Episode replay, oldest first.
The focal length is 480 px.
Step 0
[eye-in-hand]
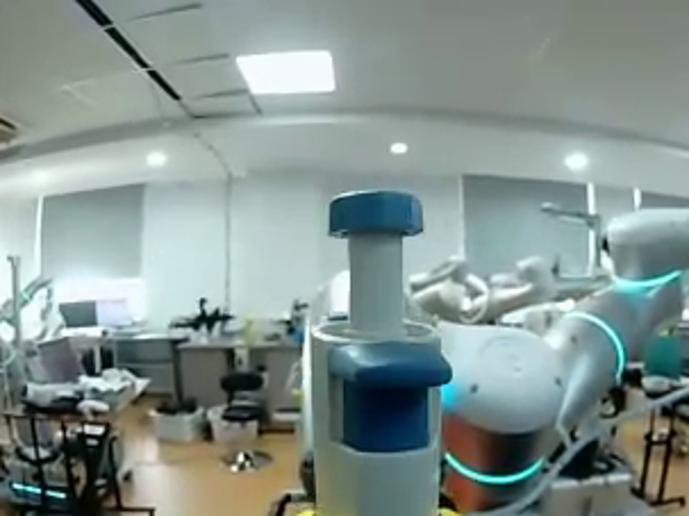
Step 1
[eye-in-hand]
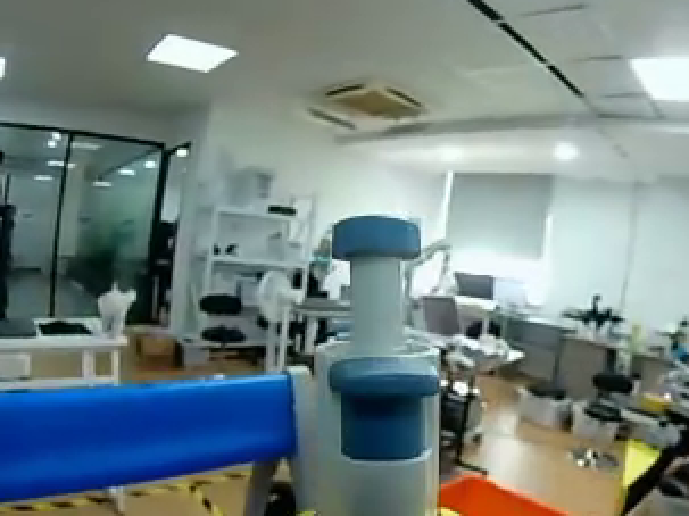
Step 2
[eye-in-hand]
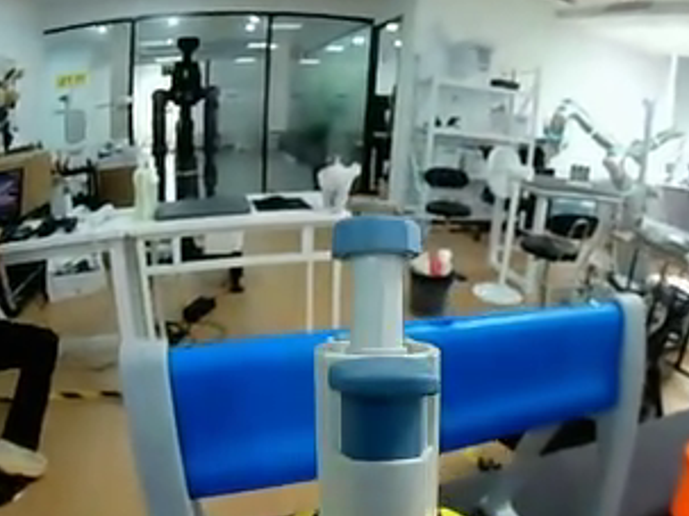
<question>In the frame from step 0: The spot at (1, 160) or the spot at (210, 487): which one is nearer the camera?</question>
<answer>The spot at (210, 487)</answer>
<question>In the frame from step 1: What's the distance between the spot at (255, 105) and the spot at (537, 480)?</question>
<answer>Approx. 4.33 meters</answer>
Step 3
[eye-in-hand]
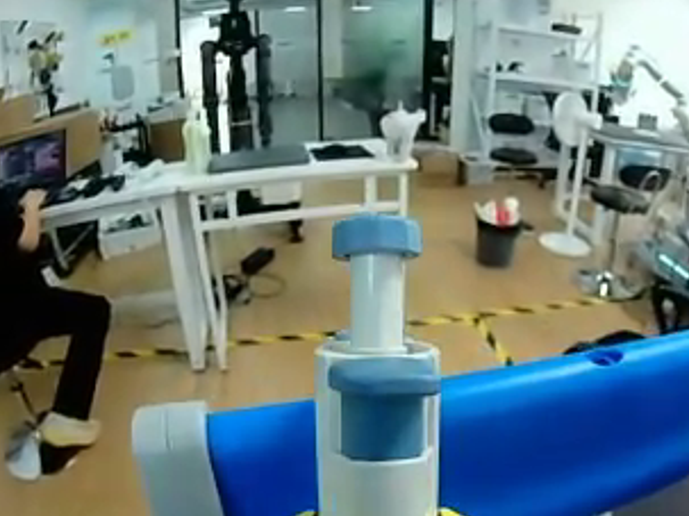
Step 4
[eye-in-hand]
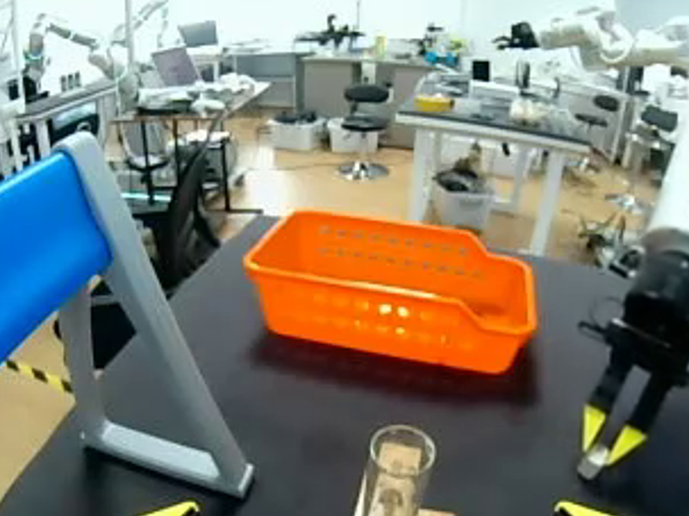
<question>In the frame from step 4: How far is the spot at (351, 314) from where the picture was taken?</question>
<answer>Approx. 0.47 meters</answer>
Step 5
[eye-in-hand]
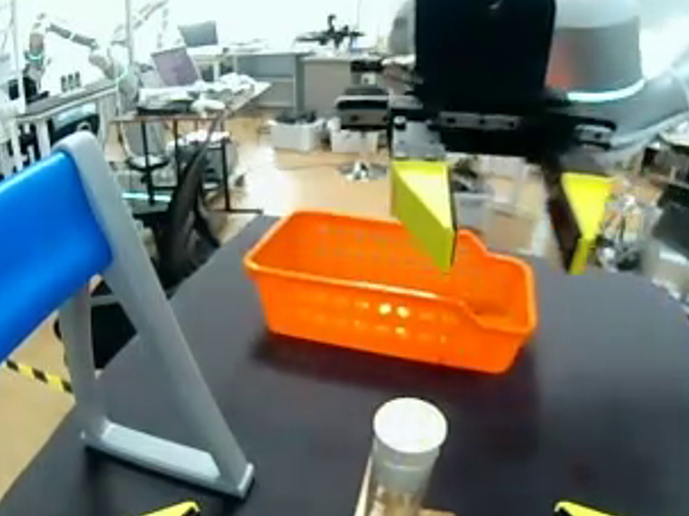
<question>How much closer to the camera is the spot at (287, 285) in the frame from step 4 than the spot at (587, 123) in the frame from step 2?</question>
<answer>1.97 meters</answer>
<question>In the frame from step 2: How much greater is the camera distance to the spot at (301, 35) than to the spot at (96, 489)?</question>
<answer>Approx. 3.98 meters</answer>
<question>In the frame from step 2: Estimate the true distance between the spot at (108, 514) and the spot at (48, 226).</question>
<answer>Approx. 1.03 meters</answer>
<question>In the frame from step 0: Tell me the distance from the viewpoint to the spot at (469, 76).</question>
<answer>Approx. 3.08 meters</answer>
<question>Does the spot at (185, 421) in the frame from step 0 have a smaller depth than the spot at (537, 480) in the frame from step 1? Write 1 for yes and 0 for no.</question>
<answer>0</answer>
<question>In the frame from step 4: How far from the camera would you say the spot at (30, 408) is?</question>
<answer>Approx. 1.38 meters</answer>
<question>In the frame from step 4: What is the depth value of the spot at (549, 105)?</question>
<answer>Approx. 1.76 meters</answer>
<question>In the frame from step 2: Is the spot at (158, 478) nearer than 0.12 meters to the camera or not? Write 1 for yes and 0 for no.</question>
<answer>0</answer>
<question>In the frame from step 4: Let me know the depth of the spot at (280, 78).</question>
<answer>Approx. 5.18 meters</answer>
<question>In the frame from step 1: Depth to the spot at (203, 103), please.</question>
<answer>Approx. 4.91 meters</answer>
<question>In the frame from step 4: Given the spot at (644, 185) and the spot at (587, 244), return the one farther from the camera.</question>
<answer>The spot at (644, 185)</answer>
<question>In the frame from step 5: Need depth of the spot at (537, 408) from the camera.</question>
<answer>Approx. 0.42 meters</answer>
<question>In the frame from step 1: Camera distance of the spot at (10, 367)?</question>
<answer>Approx. 2.44 meters</answer>
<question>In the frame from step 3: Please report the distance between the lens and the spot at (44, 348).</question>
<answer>Approx. 1.96 meters</answer>
